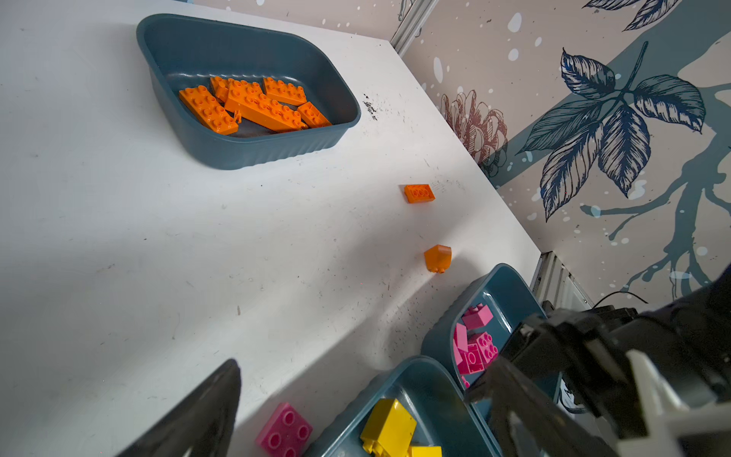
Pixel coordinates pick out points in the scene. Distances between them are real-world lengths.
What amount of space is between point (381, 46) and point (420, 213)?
51.0cm

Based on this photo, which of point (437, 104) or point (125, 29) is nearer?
point (125, 29)

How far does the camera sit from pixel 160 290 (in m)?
0.22

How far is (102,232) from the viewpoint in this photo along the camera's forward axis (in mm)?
216

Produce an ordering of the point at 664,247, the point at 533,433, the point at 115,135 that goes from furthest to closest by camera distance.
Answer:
the point at 664,247 → the point at 115,135 → the point at 533,433

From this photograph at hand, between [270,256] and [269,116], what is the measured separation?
0.577 ft

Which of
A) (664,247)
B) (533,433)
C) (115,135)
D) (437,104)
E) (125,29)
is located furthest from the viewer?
(437,104)

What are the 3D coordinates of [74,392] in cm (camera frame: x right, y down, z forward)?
(-19.4, 10.7, 17.2)

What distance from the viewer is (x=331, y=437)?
0.19 metres

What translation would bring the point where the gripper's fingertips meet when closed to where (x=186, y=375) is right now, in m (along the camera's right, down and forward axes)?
(-0.142, 0.063, 0.112)

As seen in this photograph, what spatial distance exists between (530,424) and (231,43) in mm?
434

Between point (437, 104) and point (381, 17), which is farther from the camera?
point (437, 104)

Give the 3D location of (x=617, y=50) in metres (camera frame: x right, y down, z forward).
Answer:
(0.506, -0.321, 0.511)

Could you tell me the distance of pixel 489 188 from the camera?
2.224ft

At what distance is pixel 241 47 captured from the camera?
1.127ft

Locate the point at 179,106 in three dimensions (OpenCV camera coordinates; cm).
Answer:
(-16.8, -9.9, 23.3)

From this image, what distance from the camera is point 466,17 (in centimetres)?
65.9

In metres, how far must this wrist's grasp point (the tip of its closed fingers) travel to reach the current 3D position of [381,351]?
0.23

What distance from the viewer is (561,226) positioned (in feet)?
2.23

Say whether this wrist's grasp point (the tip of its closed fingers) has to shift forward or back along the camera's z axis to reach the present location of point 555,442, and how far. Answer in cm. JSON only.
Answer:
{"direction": "back", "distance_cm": 3.1}

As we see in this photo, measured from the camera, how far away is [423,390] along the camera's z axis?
28.0 cm

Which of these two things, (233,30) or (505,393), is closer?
(505,393)

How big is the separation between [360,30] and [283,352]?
723mm

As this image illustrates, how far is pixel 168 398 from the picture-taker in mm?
195

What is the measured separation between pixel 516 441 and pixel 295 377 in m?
0.21

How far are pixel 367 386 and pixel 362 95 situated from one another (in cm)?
49.4

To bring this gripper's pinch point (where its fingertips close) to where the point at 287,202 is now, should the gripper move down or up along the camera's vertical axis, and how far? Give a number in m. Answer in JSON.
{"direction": "up", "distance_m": 0.076}
